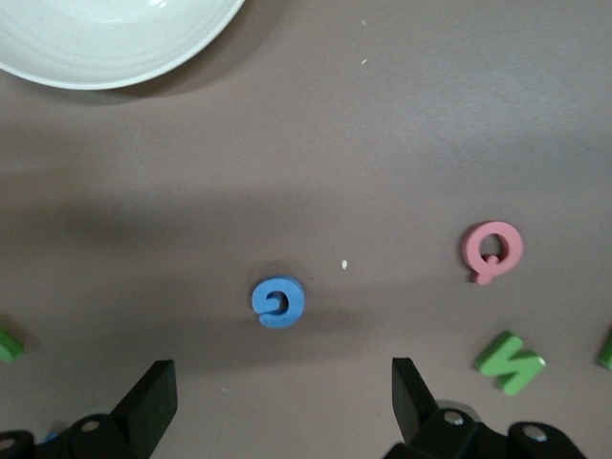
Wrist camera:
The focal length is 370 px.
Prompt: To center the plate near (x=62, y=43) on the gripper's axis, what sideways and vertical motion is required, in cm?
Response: 11.8cm to the left / 15.4cm up

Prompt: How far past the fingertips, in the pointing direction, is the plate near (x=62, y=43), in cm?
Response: ~4.8cm

